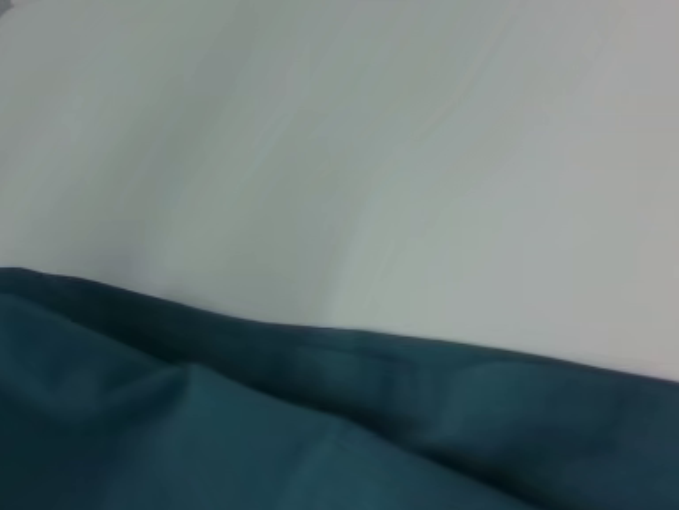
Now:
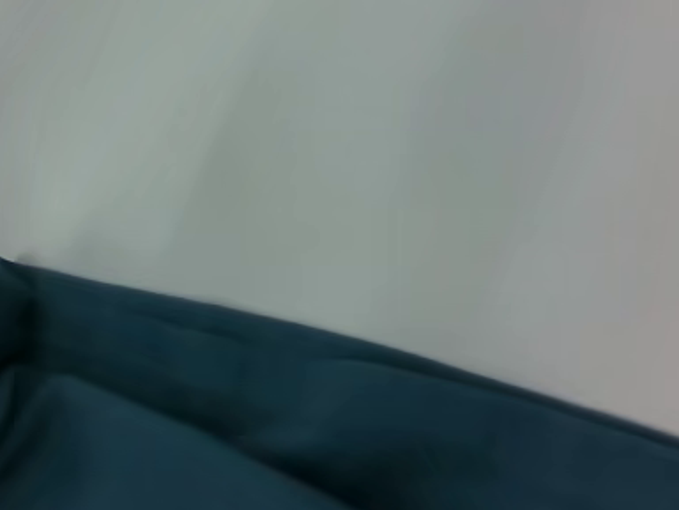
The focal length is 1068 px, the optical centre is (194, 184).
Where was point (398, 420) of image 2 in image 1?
[532, 411]
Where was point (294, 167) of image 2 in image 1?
[429, 207]
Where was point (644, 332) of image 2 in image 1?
out of view
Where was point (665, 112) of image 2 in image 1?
out of view
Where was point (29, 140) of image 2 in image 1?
[188, 212]
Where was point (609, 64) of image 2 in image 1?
out of view
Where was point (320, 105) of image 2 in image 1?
[450, 151]
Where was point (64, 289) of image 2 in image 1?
[224, 332]
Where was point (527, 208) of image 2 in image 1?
[644, 218]
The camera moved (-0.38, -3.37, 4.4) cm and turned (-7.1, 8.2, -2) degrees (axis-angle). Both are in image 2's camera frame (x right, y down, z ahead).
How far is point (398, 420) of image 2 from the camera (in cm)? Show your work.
In image 1: (532, 411)
Lens distortion: small
Corrected for the turn = (532, 411) rotated by (7.1, -8.2, 2) degrees = (360, 279)
Shift in y = 279 - 420 = -141 px
Pixels from centre = 279 - 184 = 95 px
Depth = (focal length · move down - pixels from centre · move ahead) / shift = (1068 · (-3.37) - 95 · 4.4) / (-141) = (-3599.16 - 418) / (-141) = -4017.16 / (-141) = 28.5 cm
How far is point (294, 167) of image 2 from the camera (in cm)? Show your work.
In image 1: (429, 207)
Lens distortion: small
Corrected for the turn = (429, 207) rotated by (7.1, -8.2, 2) degrees = (275, 80)
Shift in y = 80 - 167 = -87 px
Pixels from centre = 80 - 184 = -104 px
Depth = (focal length · move down - pixels from centre · move ahead) / shift = (1068 · (-3.37) - (-104) · 4.4) / (-87) = (-3599.16 - (-457.6)) / (-87) = -3141.56 / (-87) = 36.1 cm
